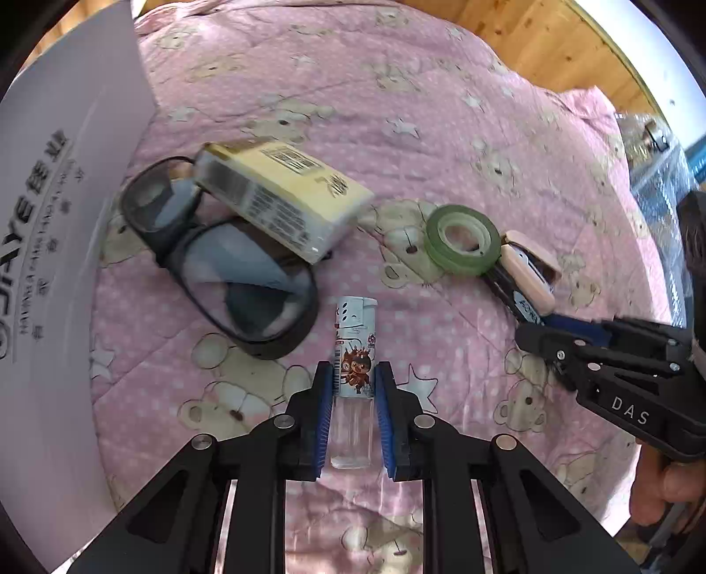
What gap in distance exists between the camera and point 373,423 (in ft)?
0.390

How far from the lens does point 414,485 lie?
0.386ft

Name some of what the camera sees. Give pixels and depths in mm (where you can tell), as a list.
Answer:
- yellow pack [282,194]: 97 mm
- pink bear-print quilt [396,110]: 182 mm
- white printed box [58,220]
- white lighter [354,349]: 120 mm

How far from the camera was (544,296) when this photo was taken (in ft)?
0.468

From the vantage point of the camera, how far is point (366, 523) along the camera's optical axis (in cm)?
10.8

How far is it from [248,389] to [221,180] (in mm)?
97

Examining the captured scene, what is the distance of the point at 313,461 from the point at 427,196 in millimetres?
161

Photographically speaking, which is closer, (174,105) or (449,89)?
(174,105)

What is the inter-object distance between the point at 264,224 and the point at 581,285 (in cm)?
26.3

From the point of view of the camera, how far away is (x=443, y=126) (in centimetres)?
19.0

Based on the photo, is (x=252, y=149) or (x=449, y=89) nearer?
(x=252, y=149)

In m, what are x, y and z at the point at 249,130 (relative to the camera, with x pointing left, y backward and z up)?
(0.071, -0.151, 0.116)

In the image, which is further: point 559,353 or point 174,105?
point 174,105

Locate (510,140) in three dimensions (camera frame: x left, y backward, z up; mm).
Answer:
(-165, -211, 165)

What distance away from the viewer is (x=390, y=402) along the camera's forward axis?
0.299 ft

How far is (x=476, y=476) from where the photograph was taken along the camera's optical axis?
63 mm

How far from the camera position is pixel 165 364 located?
4.29 inches

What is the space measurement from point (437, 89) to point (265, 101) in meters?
0.173
